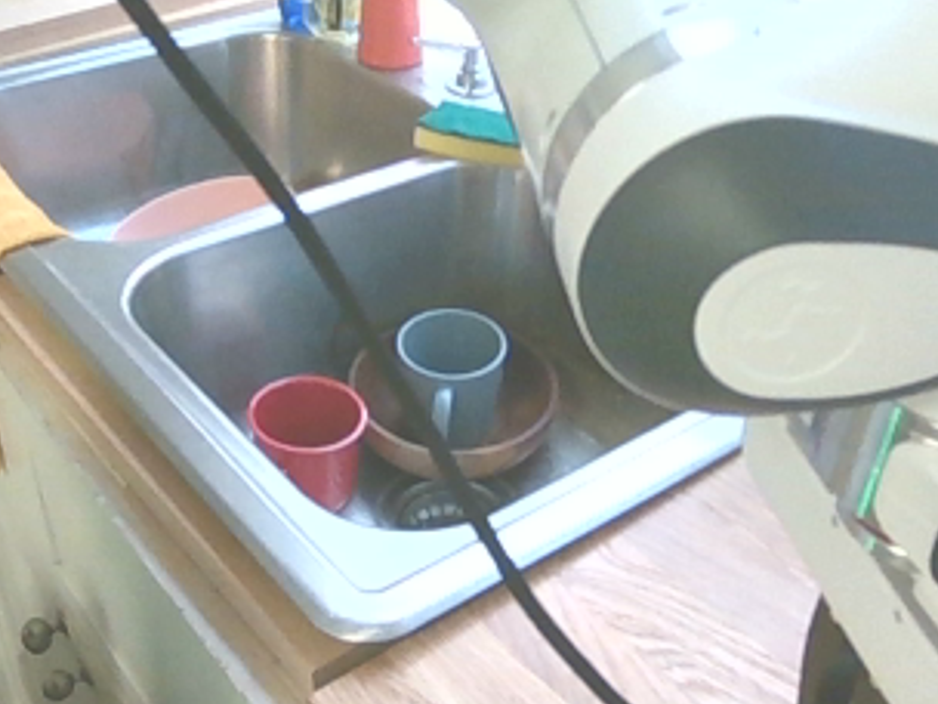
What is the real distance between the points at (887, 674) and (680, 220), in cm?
21.3
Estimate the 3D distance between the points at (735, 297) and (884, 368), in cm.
4.4
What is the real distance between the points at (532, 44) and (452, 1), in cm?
2.8
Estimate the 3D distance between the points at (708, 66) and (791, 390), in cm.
8.3
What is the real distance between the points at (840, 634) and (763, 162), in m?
0.25
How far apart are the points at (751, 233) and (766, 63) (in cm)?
4.7
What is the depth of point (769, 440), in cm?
48.5
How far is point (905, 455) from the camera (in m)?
0.35
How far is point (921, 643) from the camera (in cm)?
39.1
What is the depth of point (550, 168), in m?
0.34
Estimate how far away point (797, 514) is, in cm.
46.7
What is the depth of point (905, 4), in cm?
29.1
